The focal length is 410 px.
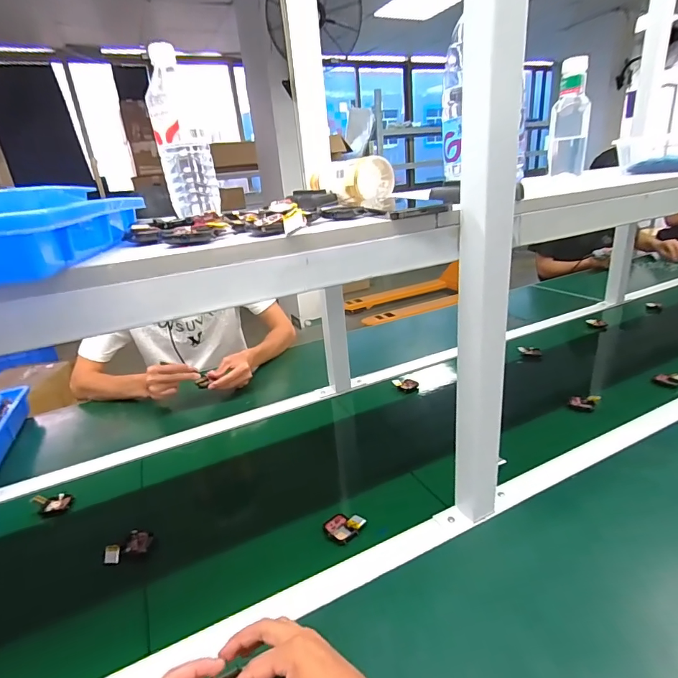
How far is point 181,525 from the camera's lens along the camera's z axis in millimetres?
1158

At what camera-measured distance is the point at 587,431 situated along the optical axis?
0.779m

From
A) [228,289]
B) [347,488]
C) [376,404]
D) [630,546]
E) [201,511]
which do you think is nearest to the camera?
[228,289]

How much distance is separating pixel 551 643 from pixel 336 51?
2.622 m

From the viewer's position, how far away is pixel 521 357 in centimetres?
100.8

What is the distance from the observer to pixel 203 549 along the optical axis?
116.6 cm

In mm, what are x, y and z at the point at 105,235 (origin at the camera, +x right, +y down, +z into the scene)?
(-212, -94, 374)

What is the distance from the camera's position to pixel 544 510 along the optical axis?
0.570 metres

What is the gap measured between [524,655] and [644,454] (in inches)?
16.09

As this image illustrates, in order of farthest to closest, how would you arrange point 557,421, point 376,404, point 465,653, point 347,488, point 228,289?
1. point 347,488
2. point 376,404
3. point 557,421
4. point 465,653
5. point 228,289

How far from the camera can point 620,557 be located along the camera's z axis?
479 mm

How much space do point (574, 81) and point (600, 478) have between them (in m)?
0.670

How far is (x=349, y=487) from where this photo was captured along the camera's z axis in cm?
101.3

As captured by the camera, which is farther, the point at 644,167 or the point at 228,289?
the point at 644,167

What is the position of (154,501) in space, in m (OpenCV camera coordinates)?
(-0.509, 0.449, 1.136)

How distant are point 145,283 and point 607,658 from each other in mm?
552

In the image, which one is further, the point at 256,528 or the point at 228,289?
the point at 256,528

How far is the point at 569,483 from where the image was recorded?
0.598m

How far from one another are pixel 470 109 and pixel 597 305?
1064 mm

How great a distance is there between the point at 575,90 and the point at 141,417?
1.091m

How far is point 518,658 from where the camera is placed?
1.339ft

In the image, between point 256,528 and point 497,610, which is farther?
point 256,528

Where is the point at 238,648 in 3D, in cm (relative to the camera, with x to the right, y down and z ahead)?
(-9.2, 28.4, 37.8)
